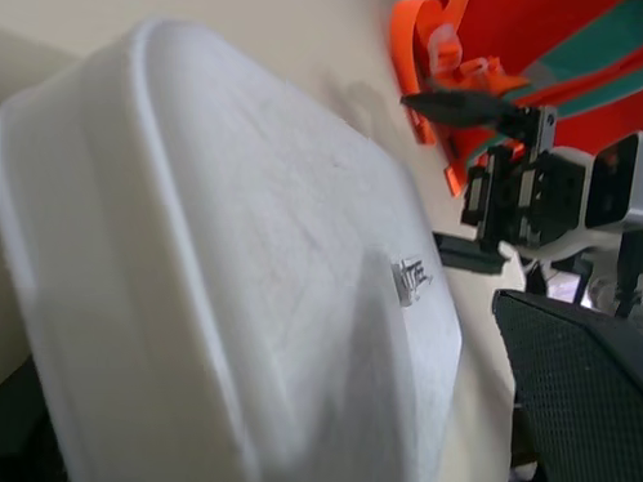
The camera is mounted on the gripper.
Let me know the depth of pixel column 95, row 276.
about 57 millimetres
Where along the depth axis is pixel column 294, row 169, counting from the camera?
about 83 millimetres
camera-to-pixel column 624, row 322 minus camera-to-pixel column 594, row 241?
about -187 millimetres
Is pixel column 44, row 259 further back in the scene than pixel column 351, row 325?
no
